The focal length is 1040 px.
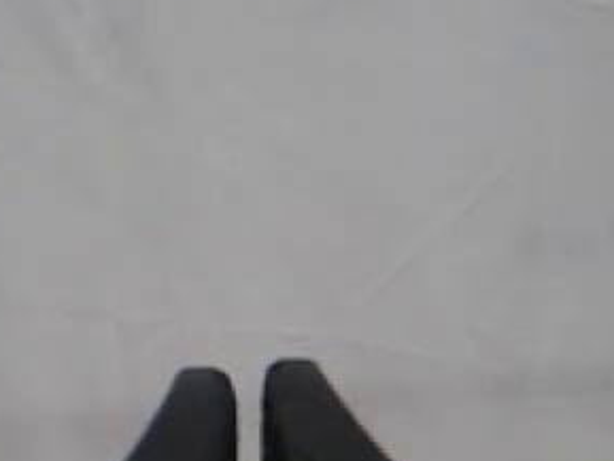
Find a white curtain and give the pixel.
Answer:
[209,47]

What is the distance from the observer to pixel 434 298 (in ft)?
2.358

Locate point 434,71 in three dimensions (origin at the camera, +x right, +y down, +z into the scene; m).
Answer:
(0.082, -0.104, 0.688)

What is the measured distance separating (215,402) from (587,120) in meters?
0.625

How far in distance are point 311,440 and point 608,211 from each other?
2.105ft

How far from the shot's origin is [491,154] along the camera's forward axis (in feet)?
2.294

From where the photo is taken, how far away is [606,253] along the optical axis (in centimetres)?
71.2

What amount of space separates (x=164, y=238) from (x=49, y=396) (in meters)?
0.142

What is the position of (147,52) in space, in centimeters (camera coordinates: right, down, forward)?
(-10.6, -11.9, 68.9)

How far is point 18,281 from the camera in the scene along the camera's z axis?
719 mm

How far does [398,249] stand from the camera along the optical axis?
712 mm

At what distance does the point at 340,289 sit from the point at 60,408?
21.7 cm

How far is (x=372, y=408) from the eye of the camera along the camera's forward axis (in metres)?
0.734

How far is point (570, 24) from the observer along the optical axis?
0.683m

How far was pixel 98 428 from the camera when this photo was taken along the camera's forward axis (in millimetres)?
739
